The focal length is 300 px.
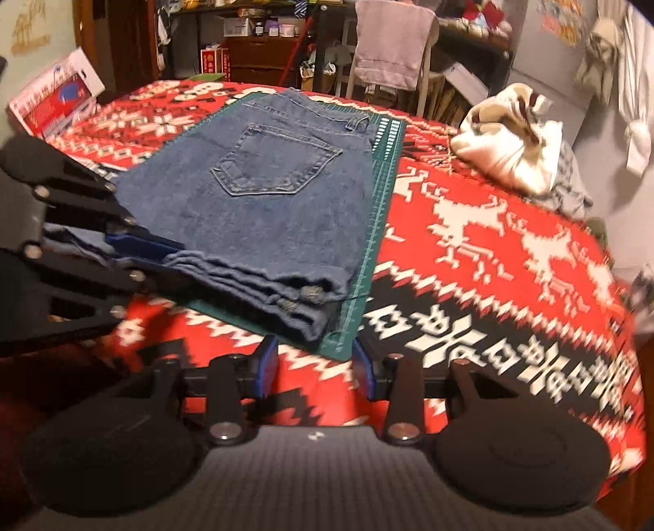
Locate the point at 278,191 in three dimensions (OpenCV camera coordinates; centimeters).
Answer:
(-3.3, -6.9, 26.6)

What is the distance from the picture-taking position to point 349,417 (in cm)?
15.9

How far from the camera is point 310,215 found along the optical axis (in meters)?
0.249

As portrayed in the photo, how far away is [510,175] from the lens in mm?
332

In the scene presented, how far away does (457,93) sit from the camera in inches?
49.62

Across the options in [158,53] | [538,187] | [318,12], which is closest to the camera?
[538,187]

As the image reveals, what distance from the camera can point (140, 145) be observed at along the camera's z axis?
356mm

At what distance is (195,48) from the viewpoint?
1.812m

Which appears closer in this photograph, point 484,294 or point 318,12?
point 484,294

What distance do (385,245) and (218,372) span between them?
0.649 ft

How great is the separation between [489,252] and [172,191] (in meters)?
0.312

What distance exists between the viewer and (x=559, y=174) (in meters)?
0.344

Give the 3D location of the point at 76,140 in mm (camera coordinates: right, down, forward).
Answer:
(-421, -226, 376)

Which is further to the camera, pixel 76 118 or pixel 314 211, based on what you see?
pixel 76 118

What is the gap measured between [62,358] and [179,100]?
513 mm

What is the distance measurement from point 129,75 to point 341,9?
6.540 ft

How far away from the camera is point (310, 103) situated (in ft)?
1.282

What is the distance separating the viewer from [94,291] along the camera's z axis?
0.395ft

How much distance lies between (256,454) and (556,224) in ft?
1.452

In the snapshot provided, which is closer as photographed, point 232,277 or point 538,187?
point 232,277

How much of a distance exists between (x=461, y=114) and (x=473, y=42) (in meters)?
0.434

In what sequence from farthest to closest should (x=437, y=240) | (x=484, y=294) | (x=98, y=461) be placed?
(x=437, y=240), (x=484, y=294), (x=98, y=461)

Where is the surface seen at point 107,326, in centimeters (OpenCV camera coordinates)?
(-9.7, 2.7, 11.6)
